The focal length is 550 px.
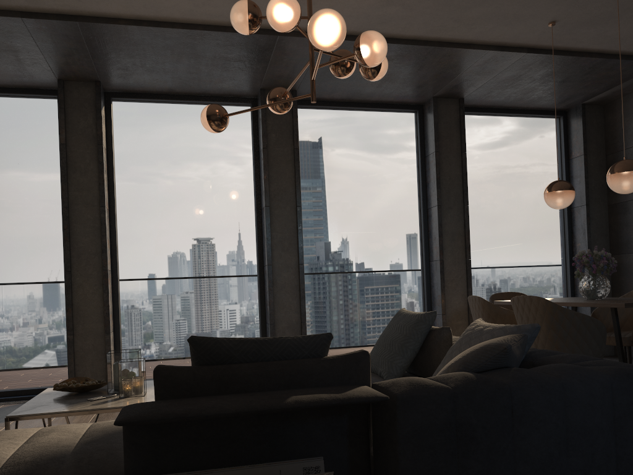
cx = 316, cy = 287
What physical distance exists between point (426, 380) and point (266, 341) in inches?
23.1

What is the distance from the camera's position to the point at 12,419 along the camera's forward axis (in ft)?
9.64

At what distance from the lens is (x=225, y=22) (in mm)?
4285

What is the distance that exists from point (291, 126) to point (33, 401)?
143 inches

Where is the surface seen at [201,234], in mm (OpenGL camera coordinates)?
(-1204, 552, -5703)

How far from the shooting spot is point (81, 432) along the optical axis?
90.2 inches

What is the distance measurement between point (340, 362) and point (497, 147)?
5.36 m

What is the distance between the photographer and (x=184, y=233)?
18.6ft

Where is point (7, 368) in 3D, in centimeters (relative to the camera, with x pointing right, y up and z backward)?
(-298, -78, -526)

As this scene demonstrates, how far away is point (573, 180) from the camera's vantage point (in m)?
6.64

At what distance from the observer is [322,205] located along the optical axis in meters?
6.01

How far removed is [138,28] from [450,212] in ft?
11.8

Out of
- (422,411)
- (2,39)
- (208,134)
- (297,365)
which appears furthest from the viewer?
(208,134)

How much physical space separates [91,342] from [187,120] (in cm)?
245

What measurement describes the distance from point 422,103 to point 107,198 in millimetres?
3591

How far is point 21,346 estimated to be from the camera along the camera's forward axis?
17.4ft

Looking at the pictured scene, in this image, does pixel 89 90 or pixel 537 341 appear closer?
pixel 537 341

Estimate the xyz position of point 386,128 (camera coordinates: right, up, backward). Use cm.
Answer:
(79, 181, -620)

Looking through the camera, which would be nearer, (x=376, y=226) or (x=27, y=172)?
(x=27, y=172)

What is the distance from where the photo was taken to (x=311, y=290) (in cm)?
597

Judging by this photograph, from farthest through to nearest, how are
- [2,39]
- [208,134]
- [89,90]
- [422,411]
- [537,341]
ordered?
[208,134], [89,90], [2,39], [537,341], [422,411]

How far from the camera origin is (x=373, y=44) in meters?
2.96

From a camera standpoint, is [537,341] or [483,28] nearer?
[537,341]
